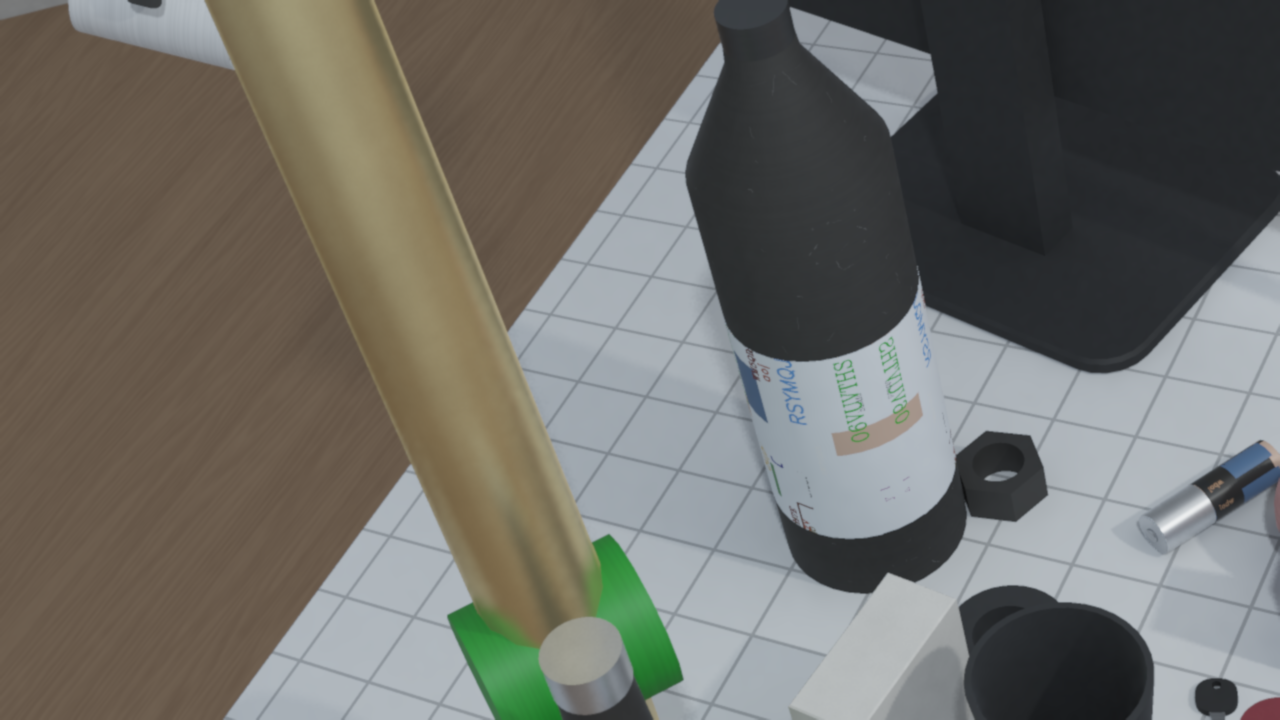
- lens-to-monitor at x=1122, y=184 distance: 1.27 meters
- depth of the battery at x=1211, y=497: 1.09 meters
- which nearer the spot at pixel x=916, y=31 vs the bottle at x=824, y=308: the bottle at x=824, y=308
